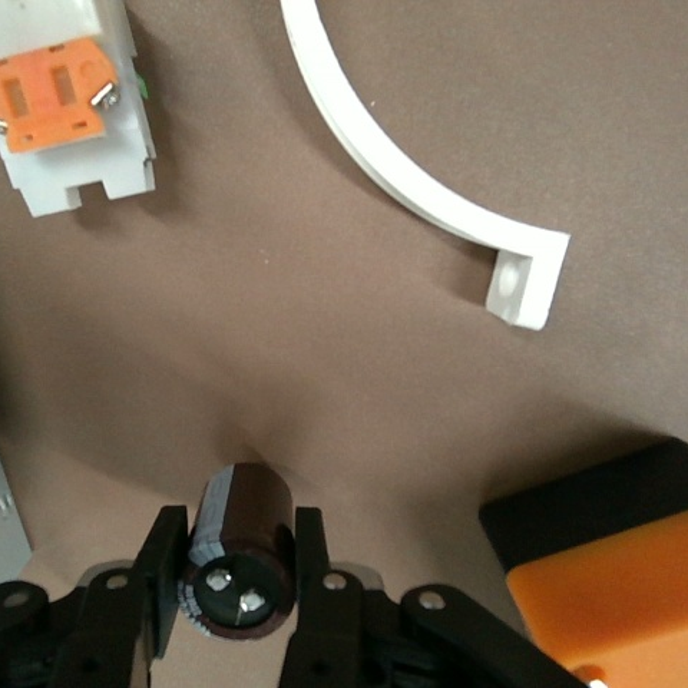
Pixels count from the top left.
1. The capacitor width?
Around 2.6cm, I'd say.
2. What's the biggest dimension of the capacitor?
It's 4.9cm long.
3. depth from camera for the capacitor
13.4cm.
